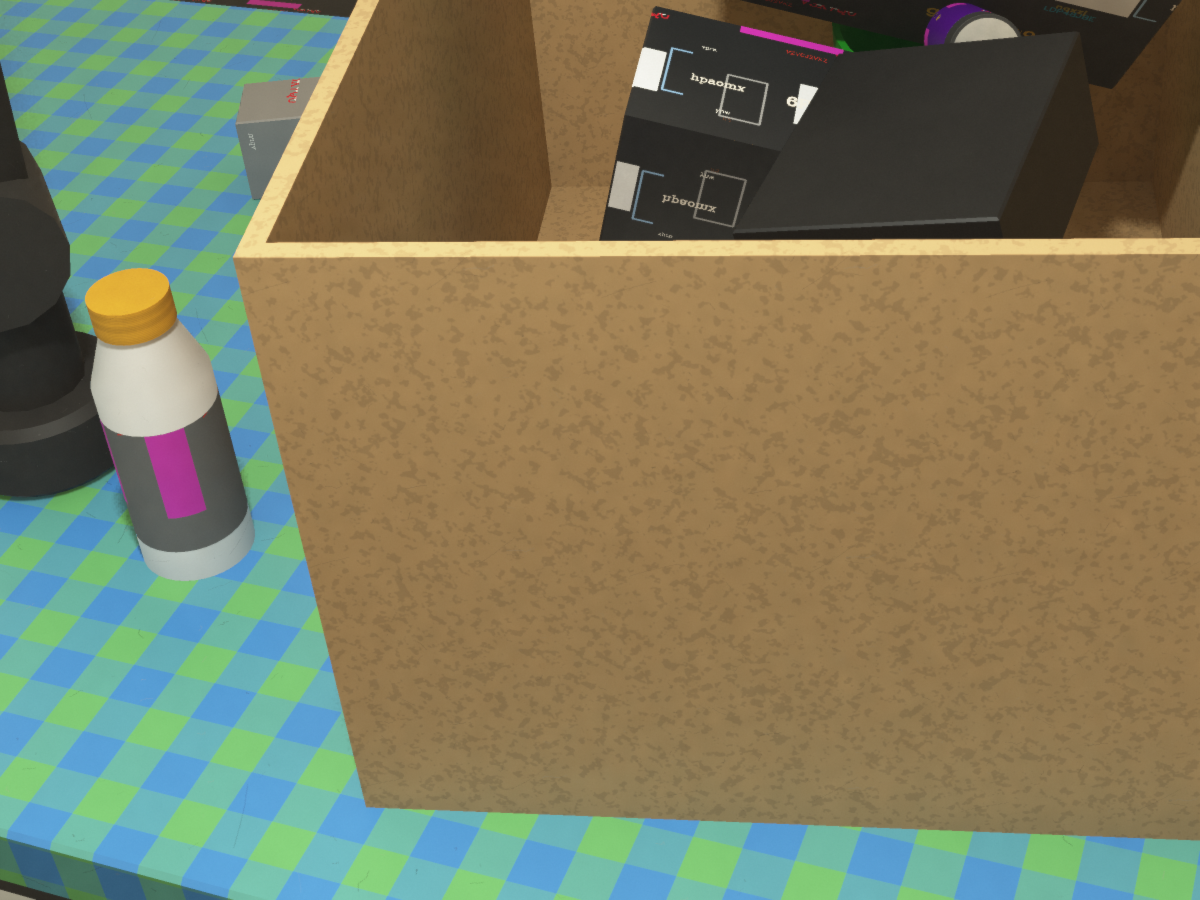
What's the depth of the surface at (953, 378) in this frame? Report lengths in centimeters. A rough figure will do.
51
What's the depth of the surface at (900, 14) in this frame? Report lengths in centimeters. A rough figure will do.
72
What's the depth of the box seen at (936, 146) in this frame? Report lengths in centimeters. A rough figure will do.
57
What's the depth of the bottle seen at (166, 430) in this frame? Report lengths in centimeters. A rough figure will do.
70
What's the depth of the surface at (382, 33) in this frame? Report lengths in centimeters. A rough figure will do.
63
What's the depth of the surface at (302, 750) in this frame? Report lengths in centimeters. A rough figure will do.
67
